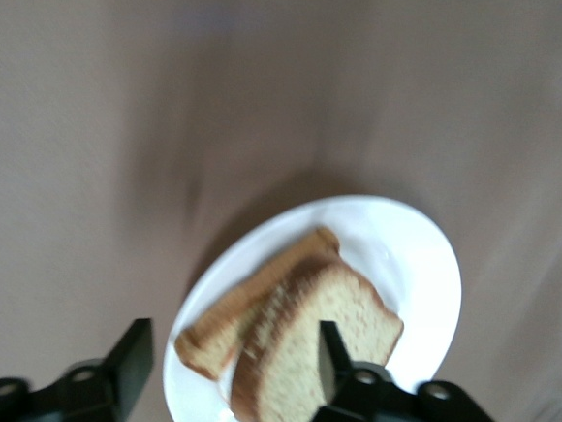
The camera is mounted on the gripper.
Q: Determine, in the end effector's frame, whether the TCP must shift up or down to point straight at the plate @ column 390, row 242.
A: up
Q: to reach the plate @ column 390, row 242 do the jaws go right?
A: yes
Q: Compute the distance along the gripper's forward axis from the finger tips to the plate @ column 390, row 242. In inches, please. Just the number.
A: 3.8
